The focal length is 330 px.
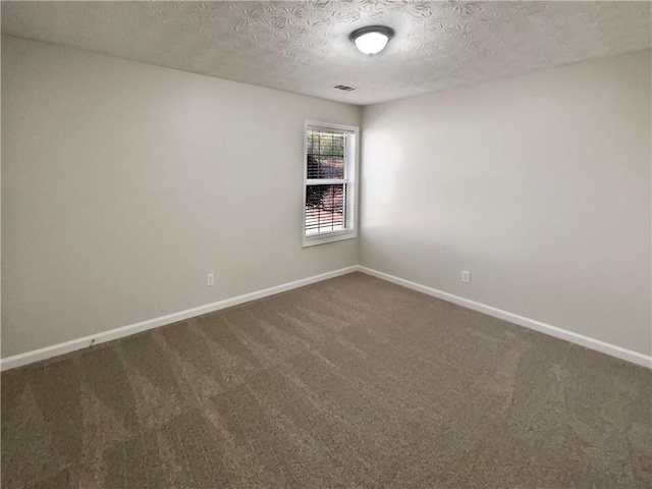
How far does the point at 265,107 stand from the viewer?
357cm

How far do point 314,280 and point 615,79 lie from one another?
136 inches

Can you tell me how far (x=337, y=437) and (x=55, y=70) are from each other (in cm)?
313

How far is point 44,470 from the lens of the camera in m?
1.62

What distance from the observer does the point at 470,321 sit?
3.32 meters

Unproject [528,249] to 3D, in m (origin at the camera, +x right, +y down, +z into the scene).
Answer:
(1.90, 0.04, 3.14)

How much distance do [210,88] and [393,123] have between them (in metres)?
2.19

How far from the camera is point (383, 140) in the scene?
433 cm

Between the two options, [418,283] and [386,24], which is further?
[418,283]

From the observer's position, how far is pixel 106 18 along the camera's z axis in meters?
1.98

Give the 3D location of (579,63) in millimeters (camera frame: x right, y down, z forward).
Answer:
(2021, -1444, 2666)

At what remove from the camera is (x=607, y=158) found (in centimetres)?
261

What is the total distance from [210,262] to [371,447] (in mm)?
2364

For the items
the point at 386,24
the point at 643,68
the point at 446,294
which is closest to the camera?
the point at 386,24

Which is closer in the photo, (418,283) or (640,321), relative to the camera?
(640,321)

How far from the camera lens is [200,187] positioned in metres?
3.24

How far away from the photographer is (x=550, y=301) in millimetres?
3045

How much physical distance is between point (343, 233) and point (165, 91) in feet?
8.84

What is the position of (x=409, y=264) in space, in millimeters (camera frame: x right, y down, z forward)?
(1054, 252, 4238)

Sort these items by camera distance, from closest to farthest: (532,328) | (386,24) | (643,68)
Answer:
(386,24) < (643,68) < (532,328)

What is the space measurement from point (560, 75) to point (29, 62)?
403cm

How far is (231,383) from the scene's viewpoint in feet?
7.56
